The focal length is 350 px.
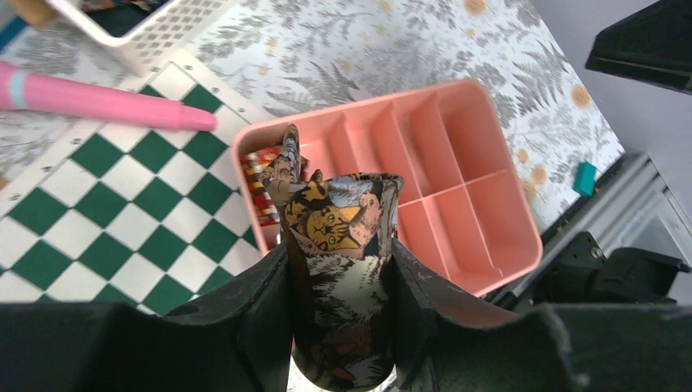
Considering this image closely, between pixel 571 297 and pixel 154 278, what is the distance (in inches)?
19.92

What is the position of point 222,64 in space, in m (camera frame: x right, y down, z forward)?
(-0.149, -0.161, 0.414)

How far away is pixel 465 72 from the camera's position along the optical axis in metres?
0.522

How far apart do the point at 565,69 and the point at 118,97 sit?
653 mm

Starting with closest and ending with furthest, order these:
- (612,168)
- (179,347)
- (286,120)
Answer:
(179,347) < (286,120) < (612,168)

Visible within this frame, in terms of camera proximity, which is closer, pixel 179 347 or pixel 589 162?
pixel 179 347

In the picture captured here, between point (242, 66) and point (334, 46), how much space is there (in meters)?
0.123

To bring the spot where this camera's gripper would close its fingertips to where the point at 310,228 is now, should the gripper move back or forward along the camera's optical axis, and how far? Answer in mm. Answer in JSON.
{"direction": "back", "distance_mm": 48}

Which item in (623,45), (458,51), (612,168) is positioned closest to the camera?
(623,45)

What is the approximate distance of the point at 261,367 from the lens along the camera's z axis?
73 millimetres

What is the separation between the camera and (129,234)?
358 millimetres

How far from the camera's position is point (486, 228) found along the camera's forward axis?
47.3 centimetres

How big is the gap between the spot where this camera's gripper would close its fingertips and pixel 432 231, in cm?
26.1

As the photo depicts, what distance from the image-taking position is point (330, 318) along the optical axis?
0.107 metres

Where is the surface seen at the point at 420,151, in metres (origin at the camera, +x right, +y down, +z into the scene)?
(0.097, -0.065, 0.469)

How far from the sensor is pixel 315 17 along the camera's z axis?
461 mm

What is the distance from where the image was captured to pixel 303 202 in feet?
0.329

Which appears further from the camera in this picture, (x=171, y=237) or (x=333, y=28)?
(x=333, y=28)

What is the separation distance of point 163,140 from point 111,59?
0.105 metres

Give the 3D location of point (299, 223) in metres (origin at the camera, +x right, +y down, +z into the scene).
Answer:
(-0.014, 0.007, 0.102)

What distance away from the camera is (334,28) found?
467 millimetres

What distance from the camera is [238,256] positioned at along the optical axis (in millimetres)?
387

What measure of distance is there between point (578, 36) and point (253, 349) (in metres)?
0.711

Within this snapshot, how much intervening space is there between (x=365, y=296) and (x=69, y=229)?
0.368 m

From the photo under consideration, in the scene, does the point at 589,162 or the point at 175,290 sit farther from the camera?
the point at 589,162

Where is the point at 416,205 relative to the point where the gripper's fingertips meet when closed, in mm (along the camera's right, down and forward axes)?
(81, -12, 254)

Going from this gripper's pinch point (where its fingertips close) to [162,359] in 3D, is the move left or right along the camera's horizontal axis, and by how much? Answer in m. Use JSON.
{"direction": "left", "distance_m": 0.020}
